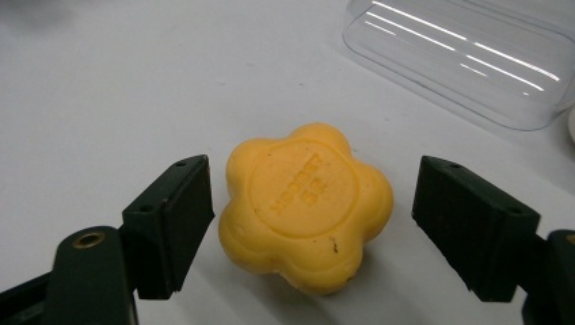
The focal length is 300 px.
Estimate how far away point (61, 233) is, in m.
0.13
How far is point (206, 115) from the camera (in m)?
0.17
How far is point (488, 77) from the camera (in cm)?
17.0
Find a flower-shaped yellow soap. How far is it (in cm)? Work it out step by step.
Position in the image: (308, 203)
Endpoints: (226, 175), (380, 232)
Span in the image = √((380 − 226)² + (232 − 175)²) = 164 px
Physical span ≈ 5.8 cm
Distance = focal length × physical span / span in the image = 300 × 5.8 / 164 = 10.6 cm
